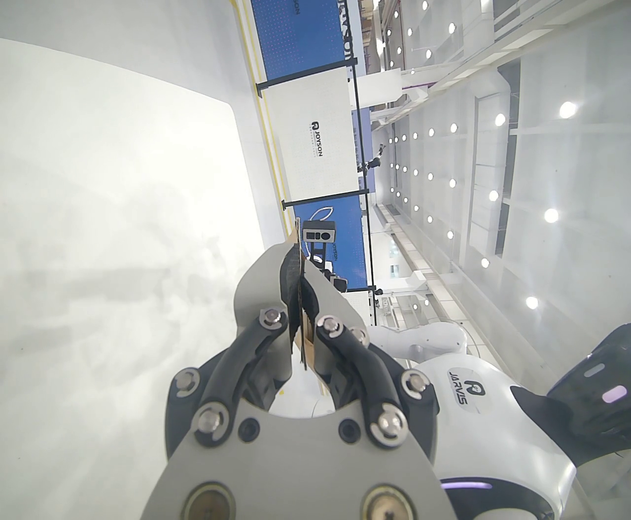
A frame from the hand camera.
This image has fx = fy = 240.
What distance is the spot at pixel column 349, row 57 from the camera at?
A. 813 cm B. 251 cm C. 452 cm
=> B.
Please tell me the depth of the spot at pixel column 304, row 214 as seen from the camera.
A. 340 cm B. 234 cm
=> A.
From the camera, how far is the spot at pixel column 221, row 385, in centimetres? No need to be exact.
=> 7 cm
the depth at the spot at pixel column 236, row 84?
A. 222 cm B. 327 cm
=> A.
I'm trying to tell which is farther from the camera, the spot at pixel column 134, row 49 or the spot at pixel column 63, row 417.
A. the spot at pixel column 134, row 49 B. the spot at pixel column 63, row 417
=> A.
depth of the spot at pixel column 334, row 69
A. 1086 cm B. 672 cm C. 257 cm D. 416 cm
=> C.
